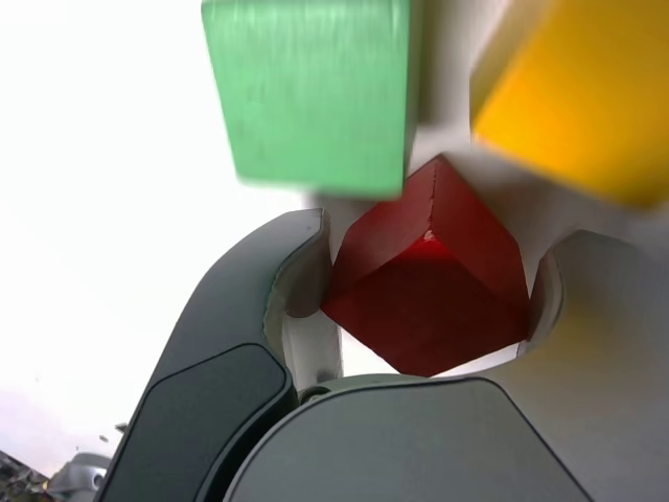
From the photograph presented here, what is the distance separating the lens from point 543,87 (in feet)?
0.23

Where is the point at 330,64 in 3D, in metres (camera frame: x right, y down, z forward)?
(0.000, -0.036, 0.078)

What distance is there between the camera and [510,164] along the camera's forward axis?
120 millimetres

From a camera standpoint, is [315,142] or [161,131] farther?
[161,131]

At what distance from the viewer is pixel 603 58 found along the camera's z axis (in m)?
0.06

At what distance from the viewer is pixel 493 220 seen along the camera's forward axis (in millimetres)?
123

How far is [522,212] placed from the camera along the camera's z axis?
128 mm

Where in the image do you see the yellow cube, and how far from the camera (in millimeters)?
(586, 89), 67 millimeters

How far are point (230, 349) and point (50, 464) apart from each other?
55.0cm

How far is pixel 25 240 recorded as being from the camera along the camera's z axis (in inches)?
8.13

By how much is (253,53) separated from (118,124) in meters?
0.09

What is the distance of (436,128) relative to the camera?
0.12 metres

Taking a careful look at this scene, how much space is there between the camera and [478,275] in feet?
0.31

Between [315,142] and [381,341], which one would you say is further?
[381,341]

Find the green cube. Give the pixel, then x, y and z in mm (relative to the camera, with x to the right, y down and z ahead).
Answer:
(309, 89), at (-4, -33, 82)

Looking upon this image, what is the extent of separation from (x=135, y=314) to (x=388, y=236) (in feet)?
0.57

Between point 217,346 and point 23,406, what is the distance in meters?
0.41

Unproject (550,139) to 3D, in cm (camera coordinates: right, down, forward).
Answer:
(4.0, -2.0, 7.4)

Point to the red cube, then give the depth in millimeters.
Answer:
(429, 277), 97 millimeters

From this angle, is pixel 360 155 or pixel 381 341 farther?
pixel 381 341
